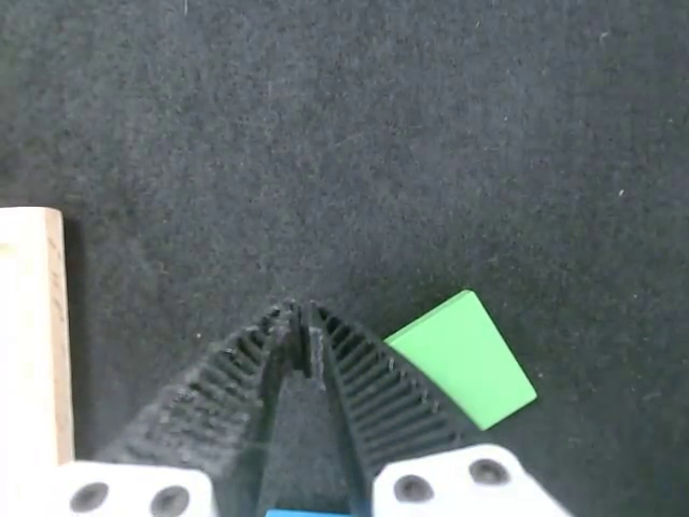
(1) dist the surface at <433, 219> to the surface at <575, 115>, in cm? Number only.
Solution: 5.3
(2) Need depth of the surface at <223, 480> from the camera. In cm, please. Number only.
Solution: 7.6
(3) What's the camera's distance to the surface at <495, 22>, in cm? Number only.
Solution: 14.9
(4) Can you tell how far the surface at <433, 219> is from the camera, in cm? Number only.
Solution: 14.7
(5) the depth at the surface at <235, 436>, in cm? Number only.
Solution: 8.4
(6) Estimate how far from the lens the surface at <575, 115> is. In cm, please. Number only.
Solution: 14.8
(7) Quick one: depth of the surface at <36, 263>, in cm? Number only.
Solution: 14.0
